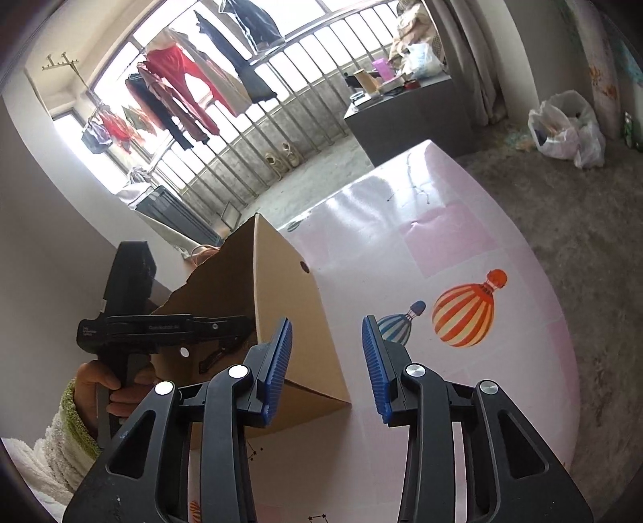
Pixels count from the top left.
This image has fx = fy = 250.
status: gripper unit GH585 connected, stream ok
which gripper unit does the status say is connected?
GH585
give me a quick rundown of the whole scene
A shiny pale pink table fills the middle of a room with a grey floor, and an open cardboard box sits on it. A hand on the left holds a black gripper tool near the box, and two more black jaws with blue tips show at the bottom. Behind the table, clothes hang by a railing in front of bright windows, and a white plastic bag sits on the floor to the right.
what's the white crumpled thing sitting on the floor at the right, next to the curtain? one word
Bag
Quick one: the point at column 177, row 361 or the pink table at pixel column 461, row 241, which is farther out from the camera?
the point at column 177, row 361
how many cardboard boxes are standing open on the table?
Just one
